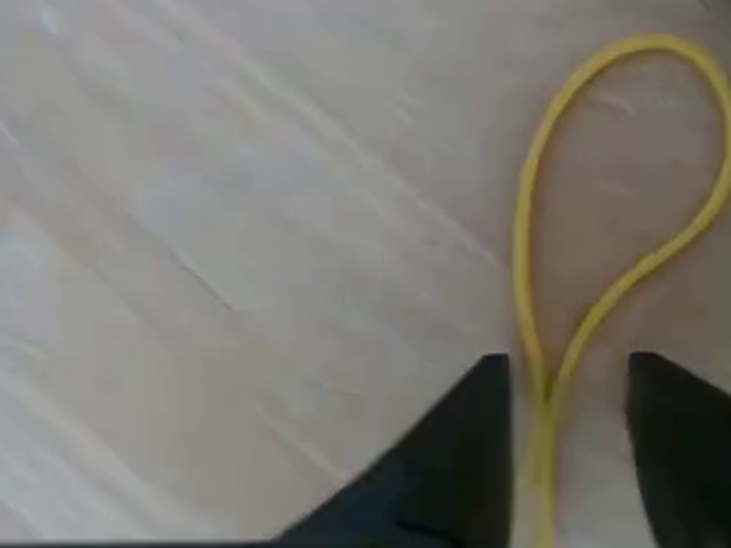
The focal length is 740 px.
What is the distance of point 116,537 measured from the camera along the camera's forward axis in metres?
0.130

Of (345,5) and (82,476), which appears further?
(82,476)

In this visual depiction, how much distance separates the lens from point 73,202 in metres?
0.122

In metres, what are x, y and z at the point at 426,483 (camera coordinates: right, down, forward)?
(0.006, 0.019, 0.067)

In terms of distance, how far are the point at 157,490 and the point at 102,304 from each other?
3.1cm

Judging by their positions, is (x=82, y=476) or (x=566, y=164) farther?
(x=82, y=476)

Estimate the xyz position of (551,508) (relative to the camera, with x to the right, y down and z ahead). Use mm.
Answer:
(27, 34, 104)

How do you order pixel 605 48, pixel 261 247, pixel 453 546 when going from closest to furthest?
pixel 453 546 → pixel 605 48 → pixel 261 247

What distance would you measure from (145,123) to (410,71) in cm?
4.2

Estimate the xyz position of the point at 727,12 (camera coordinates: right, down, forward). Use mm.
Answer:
(46, -33, 86)

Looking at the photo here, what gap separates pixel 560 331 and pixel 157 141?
66mm

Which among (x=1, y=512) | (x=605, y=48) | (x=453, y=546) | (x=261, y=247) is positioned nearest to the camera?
(x=453, y=546)

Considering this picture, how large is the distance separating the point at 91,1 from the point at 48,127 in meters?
0.020

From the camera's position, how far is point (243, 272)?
0.114 metres

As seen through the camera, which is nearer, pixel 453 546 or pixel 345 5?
pixel 453 546

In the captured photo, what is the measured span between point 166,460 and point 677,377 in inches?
3.16

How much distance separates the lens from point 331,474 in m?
0.115

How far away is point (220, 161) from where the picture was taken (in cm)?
11.3

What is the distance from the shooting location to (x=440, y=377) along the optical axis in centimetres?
10.7

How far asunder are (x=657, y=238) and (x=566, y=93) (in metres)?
0.023

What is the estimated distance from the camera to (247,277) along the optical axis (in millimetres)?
114

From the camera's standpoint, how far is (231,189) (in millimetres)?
113

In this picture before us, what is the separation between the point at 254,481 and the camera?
120 millimetres
